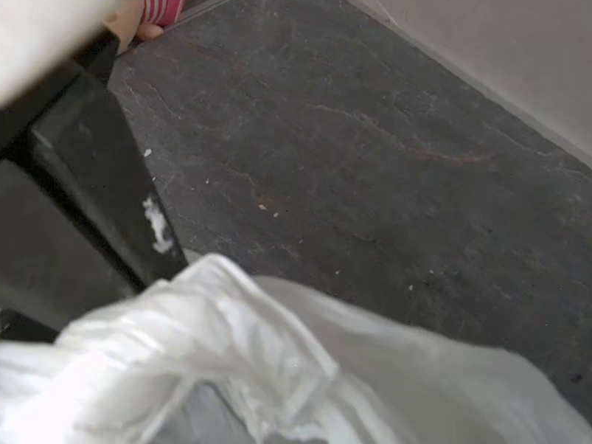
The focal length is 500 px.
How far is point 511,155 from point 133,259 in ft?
1.70

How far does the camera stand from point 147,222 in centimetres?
9.4

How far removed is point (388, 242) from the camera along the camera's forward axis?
0.48m

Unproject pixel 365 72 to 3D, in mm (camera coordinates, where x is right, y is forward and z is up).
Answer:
(65, 601, 153)

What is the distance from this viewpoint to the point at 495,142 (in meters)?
0.57

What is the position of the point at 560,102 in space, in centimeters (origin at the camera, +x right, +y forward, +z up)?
(23.5, 58.5, 10.6)

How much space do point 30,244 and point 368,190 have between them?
447mm

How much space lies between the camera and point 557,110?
0.59m

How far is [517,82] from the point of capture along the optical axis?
23.79 inches

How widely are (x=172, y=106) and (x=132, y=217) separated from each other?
473mm

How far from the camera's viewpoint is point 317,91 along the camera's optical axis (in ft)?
1.89

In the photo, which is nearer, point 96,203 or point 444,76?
point 96,203

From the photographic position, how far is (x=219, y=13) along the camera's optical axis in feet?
2.08

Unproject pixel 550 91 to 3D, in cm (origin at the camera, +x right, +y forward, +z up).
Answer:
(22.7, 58.7, 11.7)

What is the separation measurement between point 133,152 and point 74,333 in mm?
35

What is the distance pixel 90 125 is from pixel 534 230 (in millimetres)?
484

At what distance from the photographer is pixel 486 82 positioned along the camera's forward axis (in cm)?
62.1

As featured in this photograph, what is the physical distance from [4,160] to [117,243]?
0.03 meters

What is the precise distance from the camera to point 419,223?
49.9 centimetres
